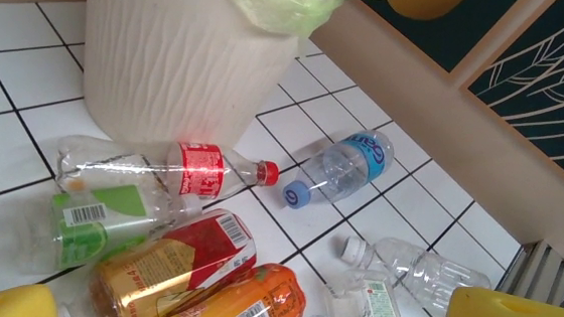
Input: If a tool sits on the right side of the blue-capped bottle @ (356, 160) in the camera's view and pushes it sideways, will the blue-capped bottle @ (356, 160) move away from the gripper?
Output: No
Input: To close the horizontal gap between the blue-capped bottle @ (356, 160) and the gripper by moving only the blue-capped bottle @ (356, 160), should it be shifted left or right?
Output: Left
